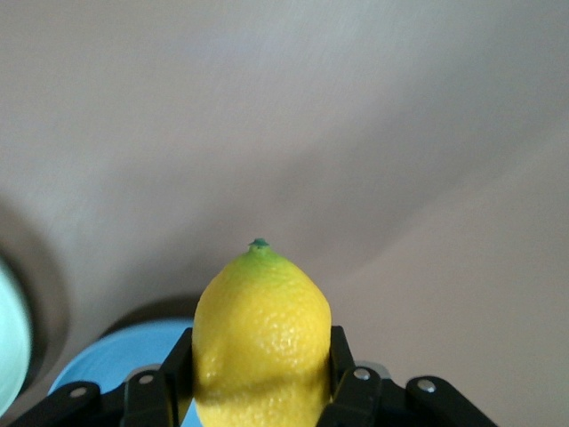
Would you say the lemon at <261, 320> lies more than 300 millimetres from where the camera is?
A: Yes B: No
B: No
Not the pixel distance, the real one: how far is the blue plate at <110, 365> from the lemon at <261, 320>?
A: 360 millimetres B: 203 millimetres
B: 203 millimetres
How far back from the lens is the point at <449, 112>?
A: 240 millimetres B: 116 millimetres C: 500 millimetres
A: 240 millimetres
